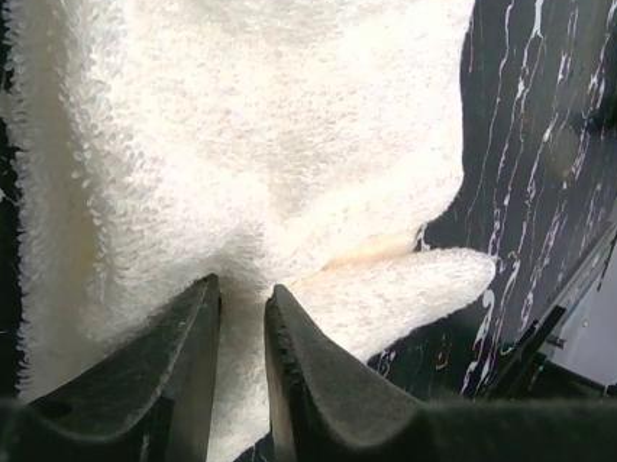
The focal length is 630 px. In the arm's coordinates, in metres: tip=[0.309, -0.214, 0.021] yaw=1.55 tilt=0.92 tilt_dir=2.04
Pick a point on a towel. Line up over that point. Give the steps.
Towel: pixel (235, 15)
Spot straight below the gripper: (221, 289)
Offset right in the picture ≈ 0.009 m
Offset up in the picture ≈ 0.062 m
Picture right, in the arm's axes = (cos(yaw), sin(yaw)) = (cos(1.55), sin(1.55)) = (0.021, 1.000)
Picture up, in the arm's axes = (-sin(yaw), cos(yaw)) = (-1.000, 0.021)
Move = offset right × picture right + offset up × picture up = 0.009 × (0.021, 1.000) + 0.062 × (-1.000, 0.021) = (-0.062, 0.010) m
Goal = tip + move = (0.309, -0.214) + (-0.062, 0.010) = (0.247, -0.204) m
Length of the move = √((-0.062)² + 0.010²) = 0.063 m
Lined up to begin with (within 0.02 m)? 0.063 ≥ 0.02, so no
